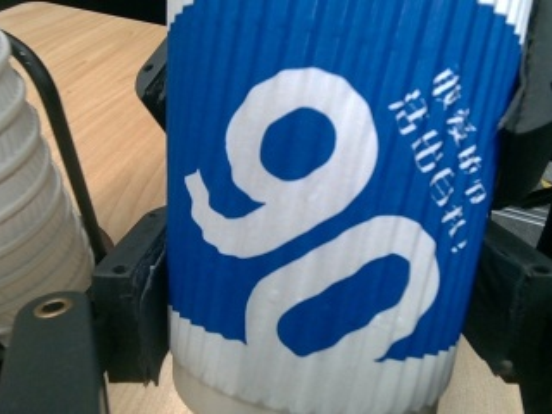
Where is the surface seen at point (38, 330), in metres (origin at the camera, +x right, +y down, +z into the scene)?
(-0.037, 0.019, 0.057)

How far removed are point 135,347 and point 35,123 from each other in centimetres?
11.2

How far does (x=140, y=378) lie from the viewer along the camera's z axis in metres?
0.07

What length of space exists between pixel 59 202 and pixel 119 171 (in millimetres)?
126

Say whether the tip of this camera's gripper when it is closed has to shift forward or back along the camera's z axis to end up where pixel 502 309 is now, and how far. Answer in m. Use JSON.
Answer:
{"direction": "back", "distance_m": 0.042}

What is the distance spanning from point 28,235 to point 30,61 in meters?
0.06

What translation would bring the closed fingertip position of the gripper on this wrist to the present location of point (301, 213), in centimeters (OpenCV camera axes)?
(-0.5, -0.6, -5.9)

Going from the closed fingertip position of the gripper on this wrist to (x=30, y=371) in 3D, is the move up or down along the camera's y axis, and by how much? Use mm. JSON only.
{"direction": "down", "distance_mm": 16}

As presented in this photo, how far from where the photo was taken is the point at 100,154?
0.29 m

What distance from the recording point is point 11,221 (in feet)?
0.43

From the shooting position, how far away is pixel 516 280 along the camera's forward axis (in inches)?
2.67

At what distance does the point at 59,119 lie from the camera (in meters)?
0.14

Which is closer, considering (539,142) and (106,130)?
(539,142)

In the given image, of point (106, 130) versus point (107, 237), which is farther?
point (106, 130)

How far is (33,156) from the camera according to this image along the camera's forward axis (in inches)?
5.37

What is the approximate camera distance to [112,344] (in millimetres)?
66

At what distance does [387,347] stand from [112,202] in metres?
0.24

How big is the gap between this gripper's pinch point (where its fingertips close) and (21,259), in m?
0.11

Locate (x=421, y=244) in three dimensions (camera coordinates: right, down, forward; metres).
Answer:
(0.022, 0.006, 0.056)

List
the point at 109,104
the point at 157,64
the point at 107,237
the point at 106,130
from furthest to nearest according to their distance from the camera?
1. the point at 109,104
2. the point at 106,130
3. the point at 107,237
4. the point at 157,64

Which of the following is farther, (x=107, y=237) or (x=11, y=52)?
(x=107, y=237)

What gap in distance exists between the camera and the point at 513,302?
6.8 cm

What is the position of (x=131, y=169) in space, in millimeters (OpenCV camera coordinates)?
(-110, -28, 281)

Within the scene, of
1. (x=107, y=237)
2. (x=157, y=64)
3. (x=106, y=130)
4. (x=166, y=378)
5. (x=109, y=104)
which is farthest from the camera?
(x=109, y=104)

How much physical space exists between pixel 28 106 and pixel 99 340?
0.11 meters

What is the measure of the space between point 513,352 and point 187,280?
6.2cm

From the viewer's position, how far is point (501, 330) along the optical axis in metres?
0.07
